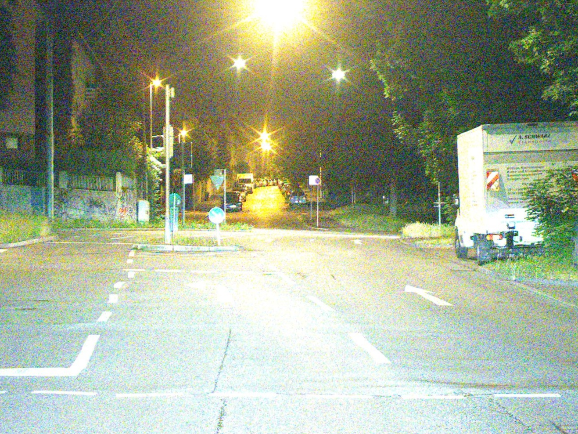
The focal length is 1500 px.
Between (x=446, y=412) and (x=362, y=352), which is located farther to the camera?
(x=362, y=352)

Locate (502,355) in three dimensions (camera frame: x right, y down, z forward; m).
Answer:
(2.12, 1.36, 14.90)

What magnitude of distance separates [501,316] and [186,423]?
9995 mm

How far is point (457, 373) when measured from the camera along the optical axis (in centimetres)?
1316

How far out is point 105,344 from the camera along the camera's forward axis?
598 inches

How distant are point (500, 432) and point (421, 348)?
558 cm

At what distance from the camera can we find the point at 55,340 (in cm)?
1559

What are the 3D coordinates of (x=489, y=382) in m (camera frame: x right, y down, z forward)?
(1.67, 1.37, 12.53)

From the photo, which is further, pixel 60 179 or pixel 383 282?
pixel 60 179

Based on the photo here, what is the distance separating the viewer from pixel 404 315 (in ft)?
63.7

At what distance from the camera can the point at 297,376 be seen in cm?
1284

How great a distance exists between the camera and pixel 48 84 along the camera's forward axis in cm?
7328

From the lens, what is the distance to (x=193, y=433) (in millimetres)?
9701

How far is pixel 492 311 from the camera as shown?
20.4 metres

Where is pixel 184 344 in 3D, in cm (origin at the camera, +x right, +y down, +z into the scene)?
(-107, 129, 1544)

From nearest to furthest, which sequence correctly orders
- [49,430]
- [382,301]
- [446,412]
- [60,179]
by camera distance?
1. [49,430]
2. [446,412]
3. [382,301]
4. [60,179]

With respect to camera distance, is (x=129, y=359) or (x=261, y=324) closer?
(x=129, y=359)

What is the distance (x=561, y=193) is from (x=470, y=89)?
37.3ft

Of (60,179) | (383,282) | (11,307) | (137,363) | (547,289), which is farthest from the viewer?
(60,179)

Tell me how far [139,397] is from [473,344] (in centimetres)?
546

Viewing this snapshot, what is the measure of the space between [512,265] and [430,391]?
59.6ft

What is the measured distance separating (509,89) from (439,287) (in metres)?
17.5

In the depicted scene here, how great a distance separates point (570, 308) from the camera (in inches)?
841
